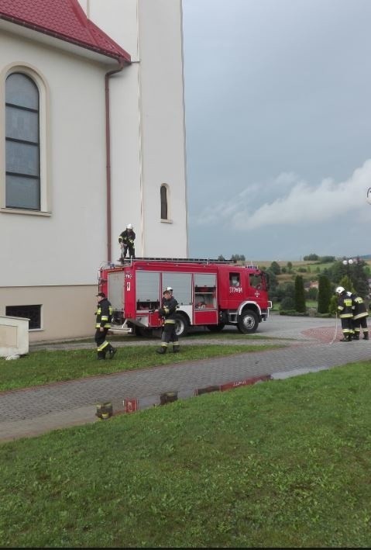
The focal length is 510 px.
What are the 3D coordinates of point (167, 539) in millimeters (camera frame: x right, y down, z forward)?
(-120, 1774, 3395)

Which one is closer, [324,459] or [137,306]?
[324,459]

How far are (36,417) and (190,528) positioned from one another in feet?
13.6

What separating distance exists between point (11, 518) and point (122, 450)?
5.21 ft

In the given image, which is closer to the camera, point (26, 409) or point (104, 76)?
point (26, 409)

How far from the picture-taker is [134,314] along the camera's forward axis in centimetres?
1644

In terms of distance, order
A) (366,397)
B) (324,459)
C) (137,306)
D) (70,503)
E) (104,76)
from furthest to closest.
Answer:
1. (104,76)
2. (137,306)
3. (366,397)
4. (324,459)
5. (70,503)

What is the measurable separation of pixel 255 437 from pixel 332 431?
0.88 m

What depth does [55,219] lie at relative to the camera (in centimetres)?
1820

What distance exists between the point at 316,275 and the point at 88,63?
50.3 metres

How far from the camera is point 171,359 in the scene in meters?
12.0

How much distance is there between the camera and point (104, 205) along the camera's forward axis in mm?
19828

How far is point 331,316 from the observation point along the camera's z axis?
3484 cm

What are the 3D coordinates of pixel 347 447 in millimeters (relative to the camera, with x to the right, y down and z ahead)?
(1619, 1727, 5055)

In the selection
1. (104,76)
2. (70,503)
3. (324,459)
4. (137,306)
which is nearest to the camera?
(70,503)

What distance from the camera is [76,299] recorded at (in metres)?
18.5

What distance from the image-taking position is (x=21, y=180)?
58.2 feet

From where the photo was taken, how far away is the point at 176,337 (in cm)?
1355

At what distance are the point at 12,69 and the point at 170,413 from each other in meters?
15.2

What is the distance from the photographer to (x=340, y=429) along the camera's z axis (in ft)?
18.5

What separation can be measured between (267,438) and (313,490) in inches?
50.8

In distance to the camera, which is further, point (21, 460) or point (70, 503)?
point (21, 460)

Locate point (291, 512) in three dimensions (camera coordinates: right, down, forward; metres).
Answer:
(0.79, 1.75, 3.74)
